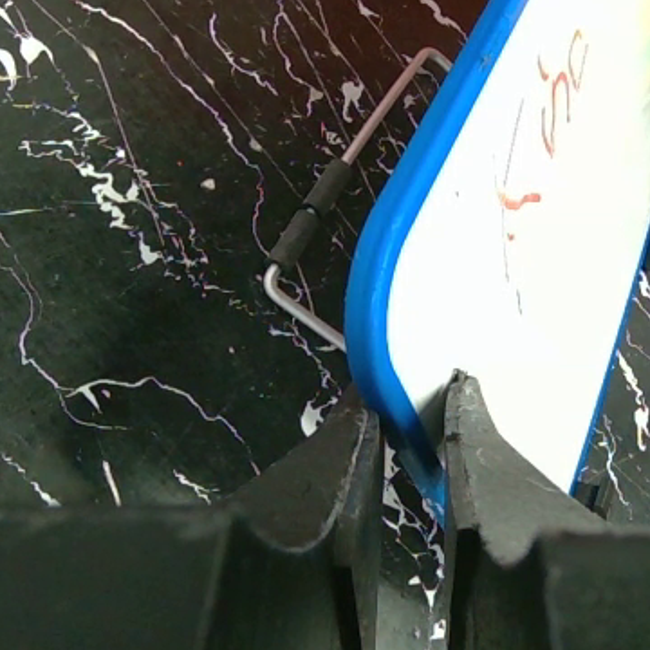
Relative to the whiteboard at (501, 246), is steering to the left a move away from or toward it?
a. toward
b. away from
b
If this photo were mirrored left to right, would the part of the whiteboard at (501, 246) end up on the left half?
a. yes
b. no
a
